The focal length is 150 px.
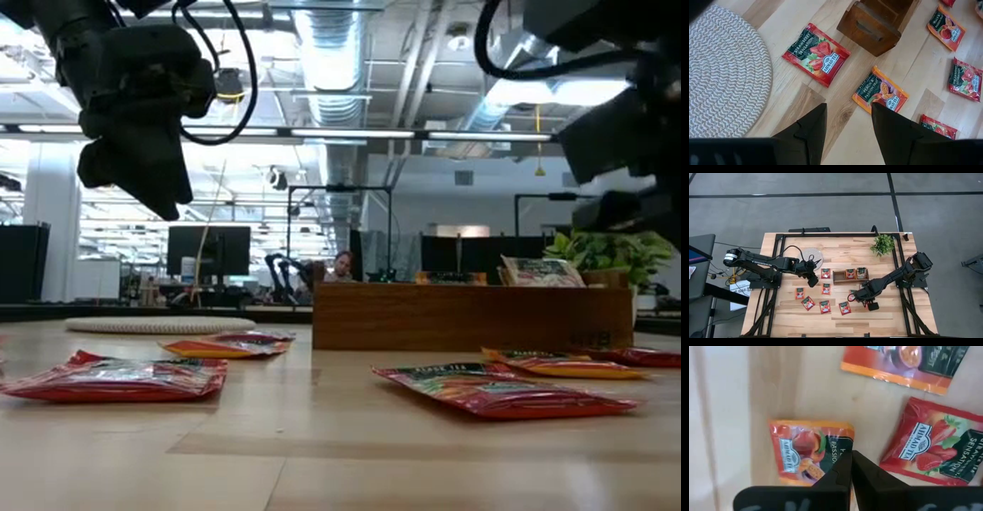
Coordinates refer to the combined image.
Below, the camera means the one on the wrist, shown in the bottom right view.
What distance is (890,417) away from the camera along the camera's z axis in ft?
0.38

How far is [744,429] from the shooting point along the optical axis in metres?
0.13

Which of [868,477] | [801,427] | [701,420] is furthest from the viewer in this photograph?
[701,420]

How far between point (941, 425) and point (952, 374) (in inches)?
1.41

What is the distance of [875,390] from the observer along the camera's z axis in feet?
0.36

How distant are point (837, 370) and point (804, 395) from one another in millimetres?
32

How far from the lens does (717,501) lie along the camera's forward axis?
0.17 metres

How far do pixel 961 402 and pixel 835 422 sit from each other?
9.3 cm

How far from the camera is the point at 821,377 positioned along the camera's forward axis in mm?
111

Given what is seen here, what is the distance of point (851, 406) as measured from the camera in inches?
4.55

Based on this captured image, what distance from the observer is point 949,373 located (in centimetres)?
10.1

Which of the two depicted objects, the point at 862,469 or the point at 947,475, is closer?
the point at 862,469

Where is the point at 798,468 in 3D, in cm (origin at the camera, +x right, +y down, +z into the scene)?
(-3.2, 3.2, 12.4)

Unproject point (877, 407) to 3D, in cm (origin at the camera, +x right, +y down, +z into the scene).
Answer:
(3.1, -1.7, 11.3)

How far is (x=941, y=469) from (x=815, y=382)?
124mm

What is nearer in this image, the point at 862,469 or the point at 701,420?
the point at 862,469

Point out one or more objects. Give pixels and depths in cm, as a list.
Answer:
- strawberry sachet (932,445): 11.5 cm
- orange peach sachet (808,454): 11.8 cm

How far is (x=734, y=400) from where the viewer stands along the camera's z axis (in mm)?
123
